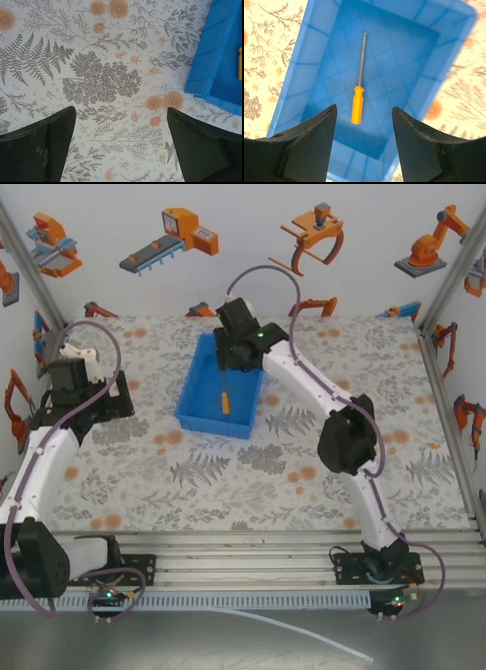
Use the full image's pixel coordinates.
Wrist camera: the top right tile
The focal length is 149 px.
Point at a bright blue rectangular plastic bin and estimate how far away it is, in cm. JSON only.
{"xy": [312, 49], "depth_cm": 23.4}
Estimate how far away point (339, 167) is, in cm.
24.6
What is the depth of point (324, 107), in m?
0.295
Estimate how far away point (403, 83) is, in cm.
26.9
